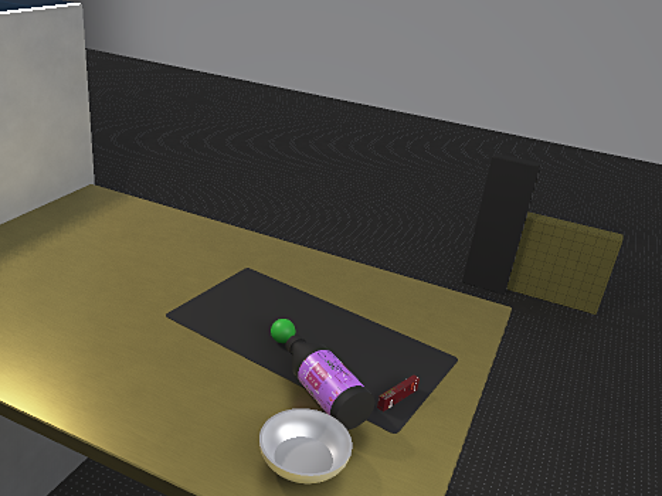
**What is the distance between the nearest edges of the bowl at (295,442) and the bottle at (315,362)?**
0.7 cm.

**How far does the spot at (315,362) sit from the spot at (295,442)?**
12.2 cm.

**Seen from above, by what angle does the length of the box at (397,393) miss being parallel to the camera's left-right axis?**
46 degrees.

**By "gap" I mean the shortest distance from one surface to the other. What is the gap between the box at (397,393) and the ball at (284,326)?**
18.5 cm.

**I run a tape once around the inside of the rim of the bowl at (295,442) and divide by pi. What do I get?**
11.1 cm.

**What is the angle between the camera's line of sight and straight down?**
63 degrees.

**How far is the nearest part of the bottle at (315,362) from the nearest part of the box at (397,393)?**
2.6 cm.

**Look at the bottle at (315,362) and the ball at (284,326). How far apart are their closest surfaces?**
2.9 cm.

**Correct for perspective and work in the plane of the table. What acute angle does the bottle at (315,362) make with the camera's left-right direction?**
58 degrees.

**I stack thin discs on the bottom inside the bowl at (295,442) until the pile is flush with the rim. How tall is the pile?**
3.0 cm.

